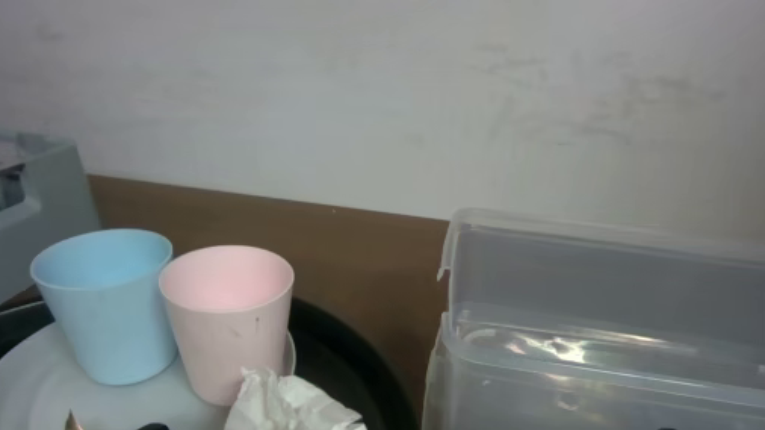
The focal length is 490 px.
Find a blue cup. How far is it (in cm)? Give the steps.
Position in the image: (96, 271)
Edge pixels: (100, 231), (106, 384)
Size in the image = √((106 - 100)² + (384 - 231)²) = 153 px
Real size ≈ 10.1 cm
Depth = focal length · real size / size in the image = 490 · 10.1 / 153 = 32.3 cm
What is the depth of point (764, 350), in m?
0.403
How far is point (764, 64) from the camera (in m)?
0.495
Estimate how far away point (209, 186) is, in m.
0.658
